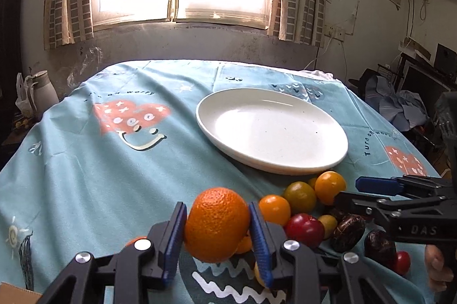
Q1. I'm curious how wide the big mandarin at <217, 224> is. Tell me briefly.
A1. About 1.3 in.

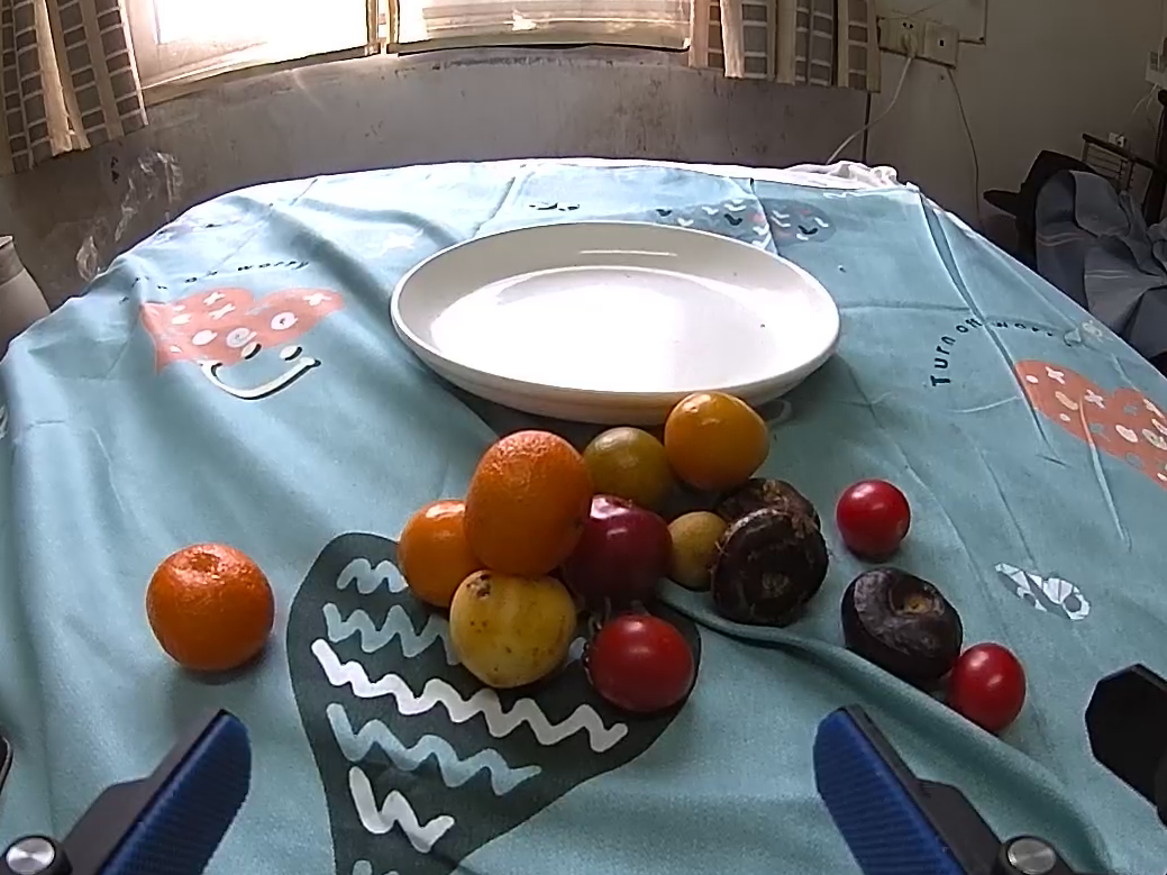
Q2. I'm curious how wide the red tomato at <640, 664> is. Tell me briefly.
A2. About 1.3 in.

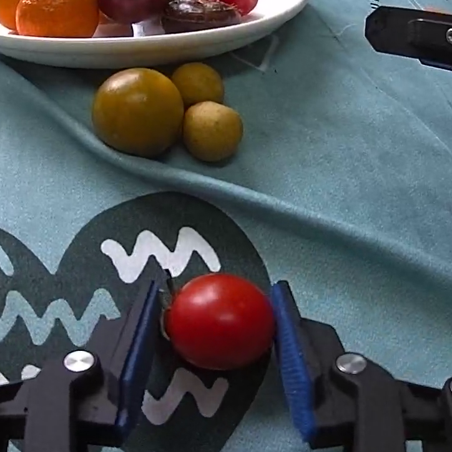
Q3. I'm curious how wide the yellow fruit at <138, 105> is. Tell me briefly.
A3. About 1.4 in.

